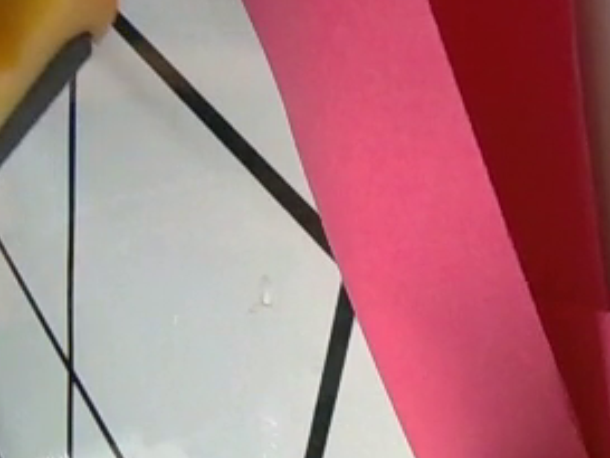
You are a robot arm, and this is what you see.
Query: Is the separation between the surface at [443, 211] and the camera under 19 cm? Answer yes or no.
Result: Yes.
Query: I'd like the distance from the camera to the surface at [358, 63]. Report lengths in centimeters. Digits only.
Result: 8.8
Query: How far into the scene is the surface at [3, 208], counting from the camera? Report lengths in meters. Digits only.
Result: 0.263
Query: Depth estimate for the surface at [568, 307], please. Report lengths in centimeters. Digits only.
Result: 7.5
